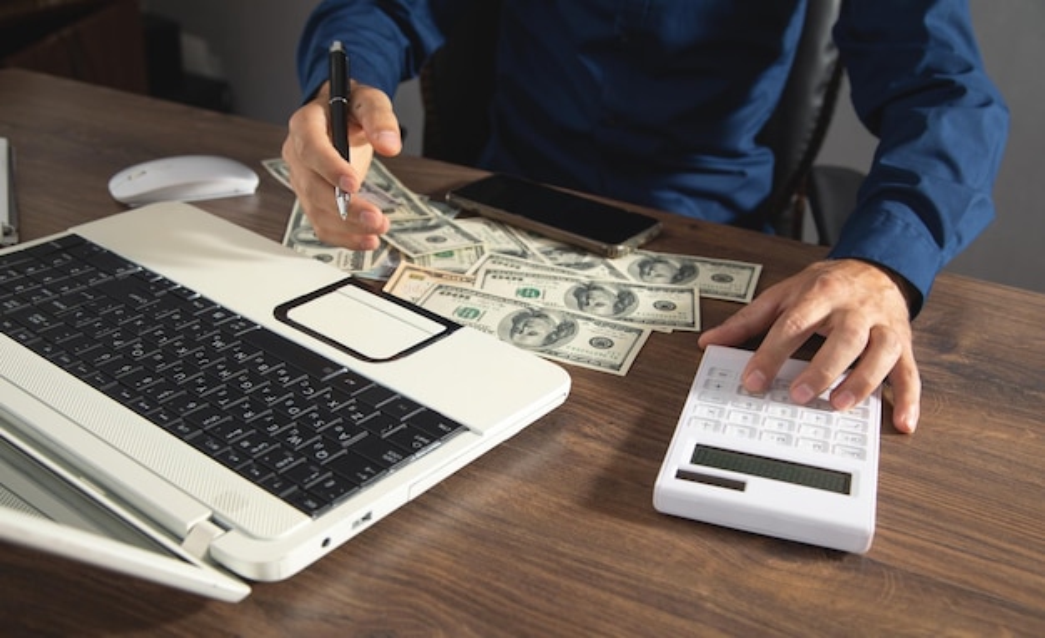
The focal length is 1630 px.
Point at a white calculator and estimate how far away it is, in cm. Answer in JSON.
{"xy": [772, 460], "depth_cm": 87.7}
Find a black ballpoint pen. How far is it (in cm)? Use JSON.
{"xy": [339, 116], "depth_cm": 108.5}
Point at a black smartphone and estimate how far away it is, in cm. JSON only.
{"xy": [556, 214], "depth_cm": 115.2}
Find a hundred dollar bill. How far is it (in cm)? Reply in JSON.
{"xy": [541, 328], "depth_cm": 100.5}
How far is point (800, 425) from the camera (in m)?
0.91
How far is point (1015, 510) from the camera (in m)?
0.88
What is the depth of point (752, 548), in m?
0.84
